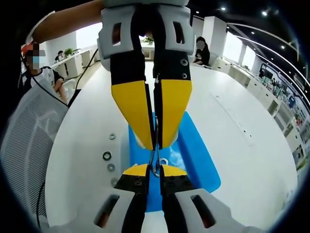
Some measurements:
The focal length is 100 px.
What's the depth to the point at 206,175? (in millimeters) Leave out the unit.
133
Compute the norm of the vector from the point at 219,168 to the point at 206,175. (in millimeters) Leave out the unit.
70
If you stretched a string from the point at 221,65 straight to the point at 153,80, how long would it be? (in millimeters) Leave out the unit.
3282
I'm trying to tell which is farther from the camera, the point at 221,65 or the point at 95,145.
point at 221,65
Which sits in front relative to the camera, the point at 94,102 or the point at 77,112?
point at 77,112
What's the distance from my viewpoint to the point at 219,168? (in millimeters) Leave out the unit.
172
